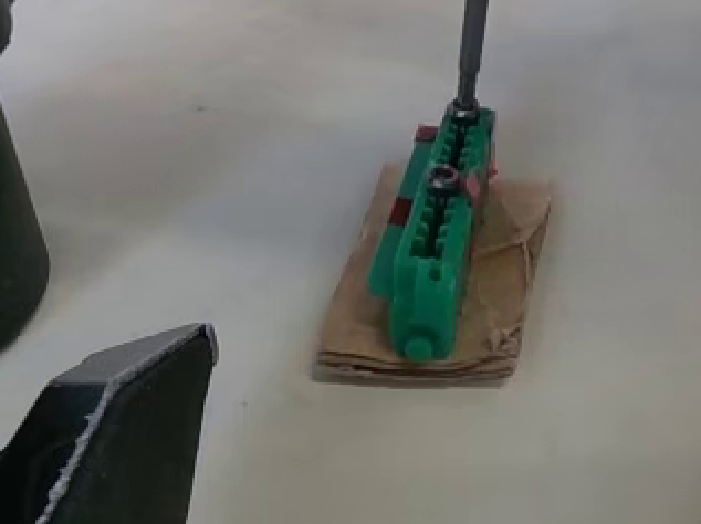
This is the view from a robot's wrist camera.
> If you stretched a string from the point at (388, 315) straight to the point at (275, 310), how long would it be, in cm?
In the real scene, the point at (388, 315) and the point at (275, 310) are separated by 2.0 centimetres, point to point.
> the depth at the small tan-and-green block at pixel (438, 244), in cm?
The camera is separated from the small tan-and-green block at pixel (438, 244) by 11.8 centimetres.
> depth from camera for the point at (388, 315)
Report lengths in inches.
The z-distance from the camera to the point at (388, 315) is 4.9 inches.
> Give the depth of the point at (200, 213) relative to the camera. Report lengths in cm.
The range from the camera to the point at (200, 213) is 15.3 centimetres.
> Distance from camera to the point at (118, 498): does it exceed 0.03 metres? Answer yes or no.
yes
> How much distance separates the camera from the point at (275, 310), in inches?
The distance from the camera to the point at (275, 310) is 5.3 inches.
